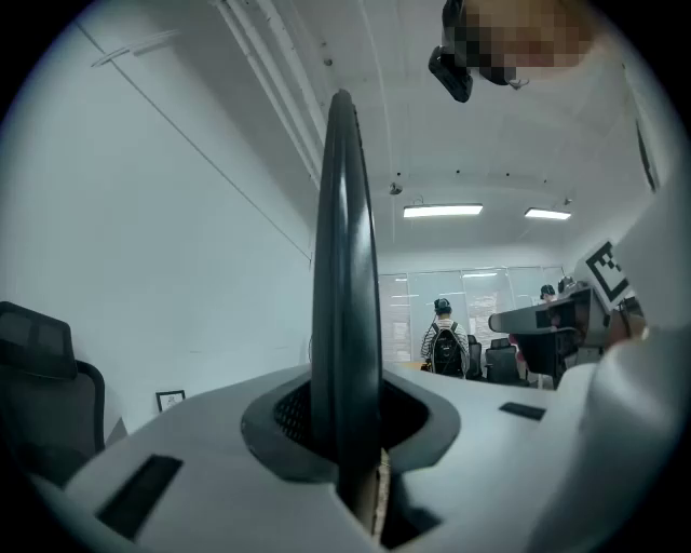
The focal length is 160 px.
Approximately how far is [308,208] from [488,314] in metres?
3.65

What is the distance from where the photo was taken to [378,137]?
6.411 ft

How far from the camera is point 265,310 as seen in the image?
1248mm

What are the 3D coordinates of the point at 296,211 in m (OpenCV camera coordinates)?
(-0.582, -0.800, 1.847)

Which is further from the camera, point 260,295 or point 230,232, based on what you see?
point 260,295

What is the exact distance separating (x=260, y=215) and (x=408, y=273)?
2.76 m

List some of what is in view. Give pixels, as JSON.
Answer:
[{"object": "keyboard", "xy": [346, 280]}]

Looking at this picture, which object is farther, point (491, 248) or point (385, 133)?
point (491, 248)

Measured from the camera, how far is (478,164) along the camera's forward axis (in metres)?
2.04

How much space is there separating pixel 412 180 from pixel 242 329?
3321mm

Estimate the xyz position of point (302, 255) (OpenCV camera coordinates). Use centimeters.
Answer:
(-51.3, -26.9, 196.1)

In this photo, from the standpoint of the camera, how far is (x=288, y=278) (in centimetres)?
163.5

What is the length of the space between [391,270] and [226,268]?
287.6cm

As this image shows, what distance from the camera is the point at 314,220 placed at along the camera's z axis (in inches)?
94.09

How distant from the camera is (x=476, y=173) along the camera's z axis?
86.81 inches

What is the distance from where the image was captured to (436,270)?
2975 millimetres

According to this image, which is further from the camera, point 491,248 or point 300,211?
point 491,248

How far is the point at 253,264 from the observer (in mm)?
1151
